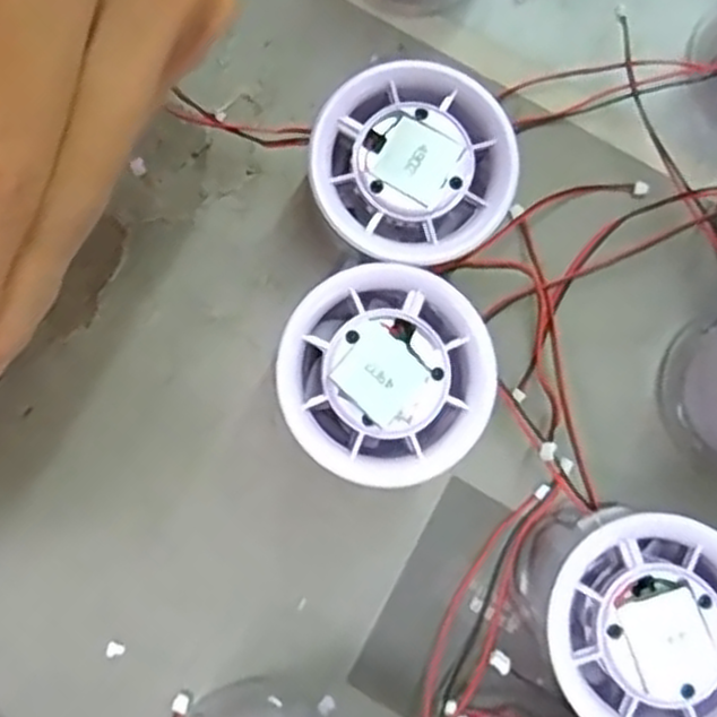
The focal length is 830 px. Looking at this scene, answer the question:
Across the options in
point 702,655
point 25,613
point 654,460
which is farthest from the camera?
point 654,460

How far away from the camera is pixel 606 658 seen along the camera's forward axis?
228 millimetres

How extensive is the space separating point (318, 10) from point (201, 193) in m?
0.08

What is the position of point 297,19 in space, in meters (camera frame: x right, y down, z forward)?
(-0.022, -0.121, 0.283)

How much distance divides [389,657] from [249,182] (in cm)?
15.8

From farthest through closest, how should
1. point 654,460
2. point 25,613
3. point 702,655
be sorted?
point 654,460 > point 25,613 > point 702,655

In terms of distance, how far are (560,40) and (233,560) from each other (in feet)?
0.68

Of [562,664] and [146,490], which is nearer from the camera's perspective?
[562,664]

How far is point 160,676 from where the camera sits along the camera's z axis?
0.876 ft

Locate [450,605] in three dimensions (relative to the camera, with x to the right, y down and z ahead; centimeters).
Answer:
(2.8, 7.6, 28.1)

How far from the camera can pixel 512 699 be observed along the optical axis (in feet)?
0.91

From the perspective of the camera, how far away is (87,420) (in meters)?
0.27

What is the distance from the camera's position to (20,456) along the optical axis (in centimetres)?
26.4

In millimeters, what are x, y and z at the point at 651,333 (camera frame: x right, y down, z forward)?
(97, -10, 287)

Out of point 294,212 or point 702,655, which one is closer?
point 702,655

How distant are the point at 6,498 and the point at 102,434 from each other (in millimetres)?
34

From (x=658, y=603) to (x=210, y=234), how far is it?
16.8cm

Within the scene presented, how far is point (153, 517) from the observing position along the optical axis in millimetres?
269

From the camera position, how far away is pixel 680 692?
0.23 meters

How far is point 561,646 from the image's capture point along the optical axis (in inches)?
9.06

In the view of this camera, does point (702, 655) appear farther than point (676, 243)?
No

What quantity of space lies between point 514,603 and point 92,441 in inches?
5.61

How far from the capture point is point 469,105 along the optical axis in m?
0.23
